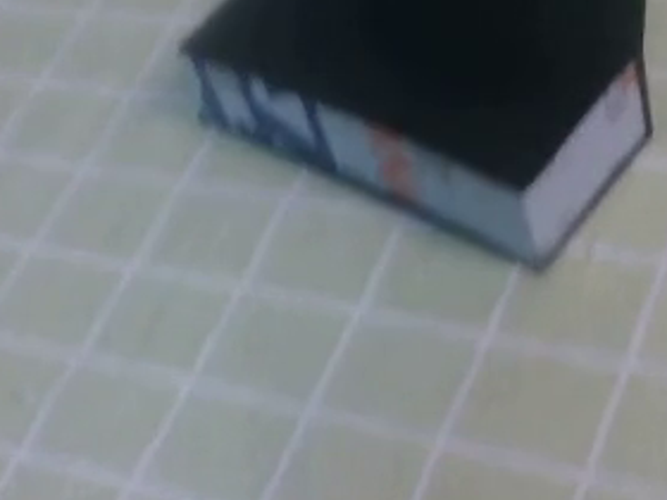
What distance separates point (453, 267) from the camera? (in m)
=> 0.498 m or so.
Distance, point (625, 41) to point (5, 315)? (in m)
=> Estimated: 0.246 m.
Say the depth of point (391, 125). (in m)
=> The camera is 0.494 m from point (391, 125).
